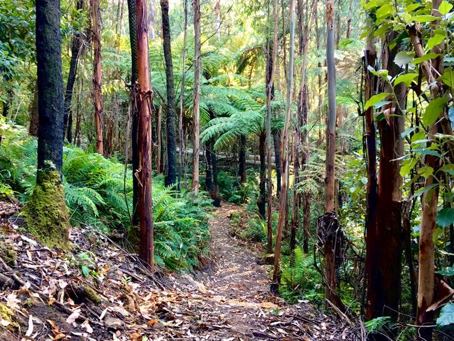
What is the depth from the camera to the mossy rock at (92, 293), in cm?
275.2
